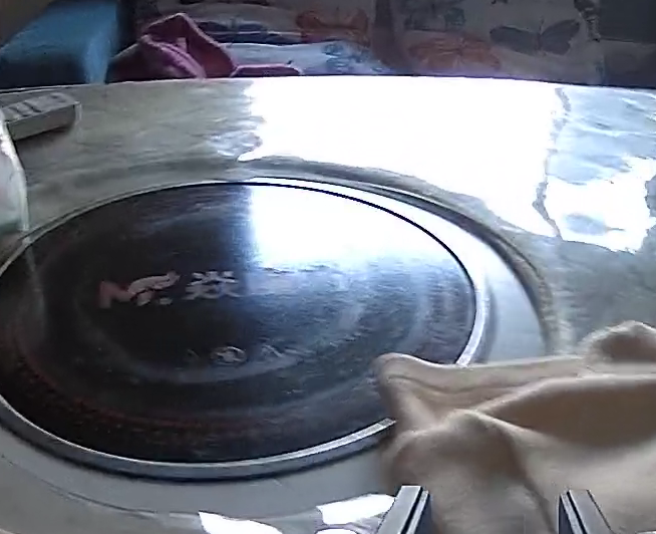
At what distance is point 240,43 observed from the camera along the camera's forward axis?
66.17 inches

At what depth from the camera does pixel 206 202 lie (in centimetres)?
40.8

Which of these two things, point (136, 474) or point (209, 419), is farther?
point (209, 419)

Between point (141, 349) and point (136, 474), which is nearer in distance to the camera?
point (136, 474)

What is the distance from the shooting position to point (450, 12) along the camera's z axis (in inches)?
72.86

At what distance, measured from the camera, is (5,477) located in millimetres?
222

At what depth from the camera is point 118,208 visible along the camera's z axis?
0.400 metres

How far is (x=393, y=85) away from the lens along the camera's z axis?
627 mm

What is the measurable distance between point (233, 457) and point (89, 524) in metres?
0.054

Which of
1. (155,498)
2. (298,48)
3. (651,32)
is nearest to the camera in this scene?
(155,498)

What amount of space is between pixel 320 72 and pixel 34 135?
1.205 metres

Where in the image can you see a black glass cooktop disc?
[221,312]

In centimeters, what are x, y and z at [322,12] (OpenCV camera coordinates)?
(-3.4, -63.7, 180.2)

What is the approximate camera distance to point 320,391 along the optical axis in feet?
0.883

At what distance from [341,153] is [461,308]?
18.7cm

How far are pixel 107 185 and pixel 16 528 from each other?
0.259 m

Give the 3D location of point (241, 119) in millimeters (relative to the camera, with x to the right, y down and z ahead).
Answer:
(-65, -106, 533)

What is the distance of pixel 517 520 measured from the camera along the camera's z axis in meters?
0.190
